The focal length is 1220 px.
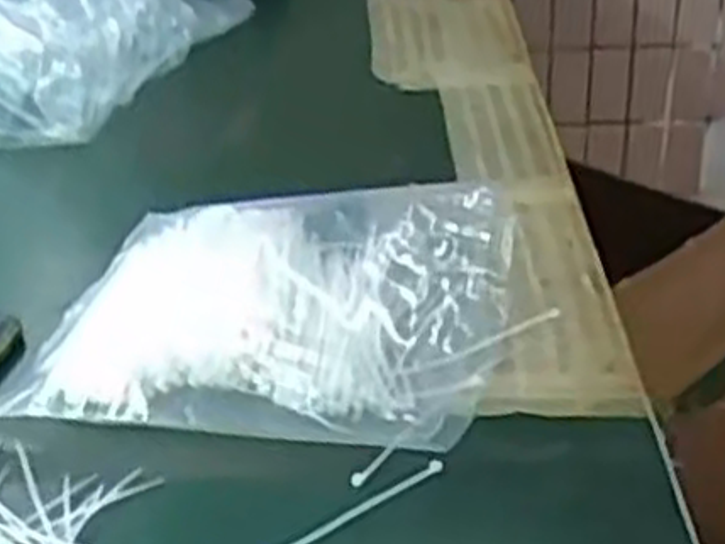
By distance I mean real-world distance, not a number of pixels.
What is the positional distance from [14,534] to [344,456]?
0.142 m

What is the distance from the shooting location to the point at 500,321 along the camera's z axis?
0.626 meters

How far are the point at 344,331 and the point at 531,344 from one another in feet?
0.316

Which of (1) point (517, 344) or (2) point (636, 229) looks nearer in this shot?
(1) point (517, 344)

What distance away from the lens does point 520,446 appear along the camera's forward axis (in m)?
0.535

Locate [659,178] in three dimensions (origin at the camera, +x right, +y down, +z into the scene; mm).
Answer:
(393, -124, 1634)

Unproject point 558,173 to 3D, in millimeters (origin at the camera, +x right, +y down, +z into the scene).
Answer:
(121, -61, 763)

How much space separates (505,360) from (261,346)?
0.120 meters

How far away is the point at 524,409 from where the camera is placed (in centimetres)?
56.7

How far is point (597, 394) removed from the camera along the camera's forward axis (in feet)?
1.877

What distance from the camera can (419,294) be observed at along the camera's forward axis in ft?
2.000

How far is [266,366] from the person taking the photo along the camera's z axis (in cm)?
56.3

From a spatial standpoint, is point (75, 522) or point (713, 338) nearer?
point (75, 522)

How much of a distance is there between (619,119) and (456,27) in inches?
23.06

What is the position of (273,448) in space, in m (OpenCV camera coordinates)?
(-0.040, 0.078, 0.541)

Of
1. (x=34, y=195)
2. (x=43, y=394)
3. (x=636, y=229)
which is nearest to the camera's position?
(x=43, y=394)

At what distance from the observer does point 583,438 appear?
0.538 meters

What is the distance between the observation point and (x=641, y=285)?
1218mm

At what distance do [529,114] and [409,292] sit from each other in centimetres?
28.6

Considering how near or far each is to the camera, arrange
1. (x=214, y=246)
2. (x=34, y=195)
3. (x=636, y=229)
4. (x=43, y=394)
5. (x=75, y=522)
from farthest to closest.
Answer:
(x=636, y=229) > (x=34, y=195) > (x=214, y=246) > (x=43, y=394) > (x=75, y=522)

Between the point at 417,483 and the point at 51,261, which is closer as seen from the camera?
the point at 417,483

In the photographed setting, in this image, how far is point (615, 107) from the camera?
1552 mm

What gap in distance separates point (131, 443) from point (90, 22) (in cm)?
40.9
